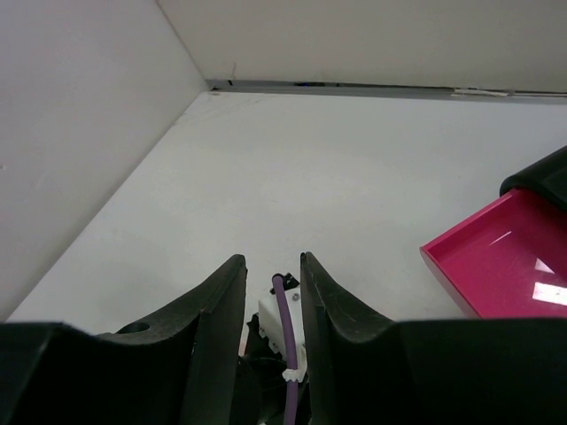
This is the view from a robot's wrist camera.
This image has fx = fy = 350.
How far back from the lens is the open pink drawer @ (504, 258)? In this image, the depth of the open pink drawer @ (504, 258) is roughly 11.1 in.
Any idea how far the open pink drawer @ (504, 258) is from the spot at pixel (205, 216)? The real-world distance between the open pink drawer @ (504, 258) and the spot at pixel (205, 216) is approximately 18.4 in.
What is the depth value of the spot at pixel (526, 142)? The picture puts the spot at pixel (526, 142) at a depth of 19.1 in.
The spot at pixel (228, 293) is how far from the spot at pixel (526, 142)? Taking depth into account, the spot at pixel (526, 142) and the spot at pixel (228, 293) are 21.1 in apart.
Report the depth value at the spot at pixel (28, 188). The picture puts the spot at pixel (28, 188) at a depth of 25.1 in.
